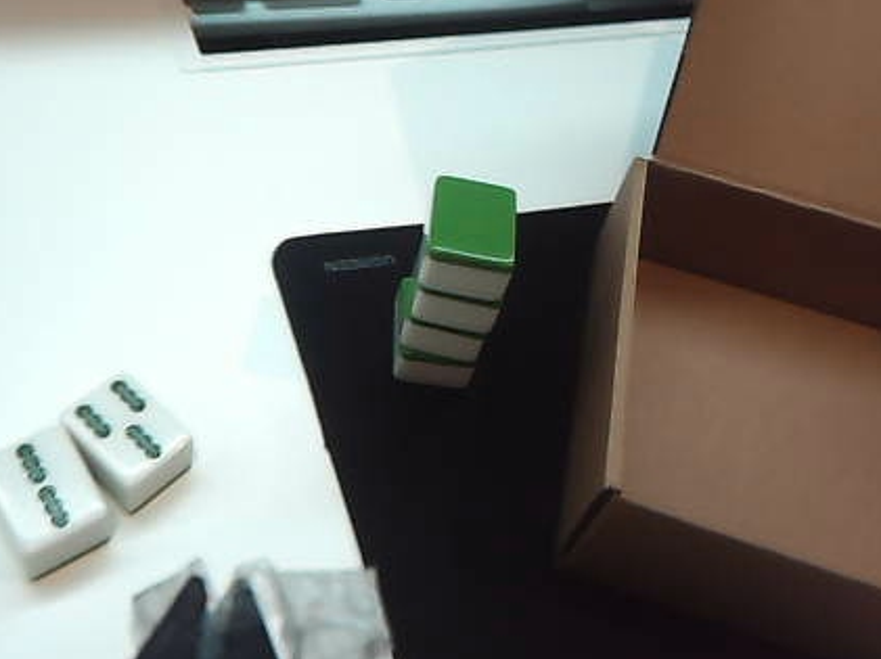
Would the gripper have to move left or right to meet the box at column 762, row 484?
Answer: With the gripper as reference, the box at column 762, row 484 sits to the right.
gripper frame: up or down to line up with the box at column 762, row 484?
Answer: In the end effector's frame, pointing straight at the box at column 762, row 484 requires the gripper to move down.
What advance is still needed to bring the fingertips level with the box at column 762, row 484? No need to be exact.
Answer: The box at column 762, row 484 lies ahead of the gripper tips, along the gripper axis, by 9 inches.
